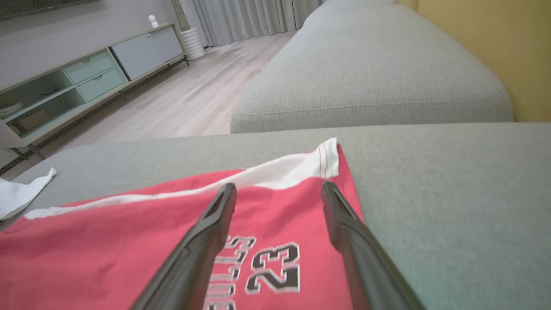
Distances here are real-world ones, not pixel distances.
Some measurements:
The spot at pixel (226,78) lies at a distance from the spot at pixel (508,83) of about 195.5cm.
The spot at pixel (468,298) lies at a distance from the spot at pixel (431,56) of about 51.0cm.
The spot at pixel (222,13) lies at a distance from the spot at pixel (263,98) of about 361.4cm.
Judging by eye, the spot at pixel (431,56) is 44.2cm from the camera.
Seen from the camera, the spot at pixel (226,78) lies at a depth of 196.5cm.
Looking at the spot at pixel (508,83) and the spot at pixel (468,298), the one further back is the spot at pixel (508,83).
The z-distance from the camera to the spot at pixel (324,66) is 49.9cm.
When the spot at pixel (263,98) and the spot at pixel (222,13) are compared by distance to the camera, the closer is the spot at pixel (263,98).
